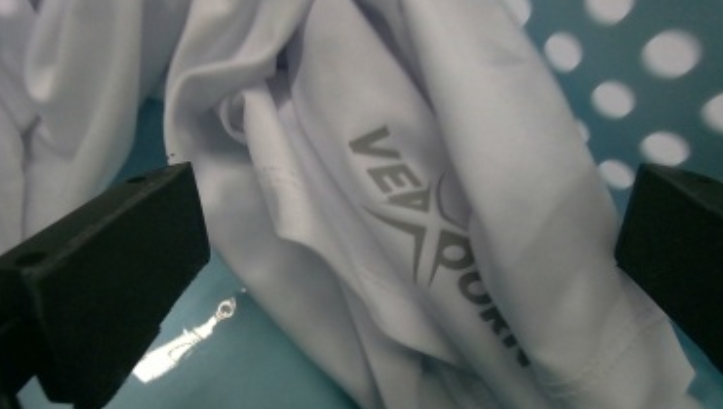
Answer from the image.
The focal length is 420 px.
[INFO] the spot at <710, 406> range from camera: 12.4 centimetres.
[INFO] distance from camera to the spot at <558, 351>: 8.0 centimetres.
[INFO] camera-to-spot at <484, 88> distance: 8.6 centimetres.
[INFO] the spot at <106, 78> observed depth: 10.6 centimetres.
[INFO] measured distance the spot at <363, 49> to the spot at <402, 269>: 5.1 centimetres.
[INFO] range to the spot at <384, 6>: 9.3 centimetres.
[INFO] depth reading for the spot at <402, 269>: 9.9 centimetres.
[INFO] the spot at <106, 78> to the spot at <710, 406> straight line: 19.5 centimetres.
